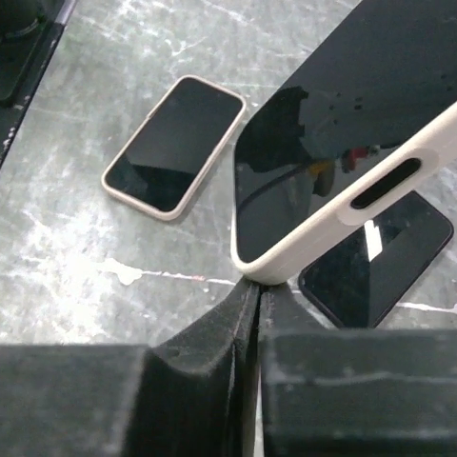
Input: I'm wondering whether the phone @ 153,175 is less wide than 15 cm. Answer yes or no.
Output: yes
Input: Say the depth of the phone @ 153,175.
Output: about 36.3 cm
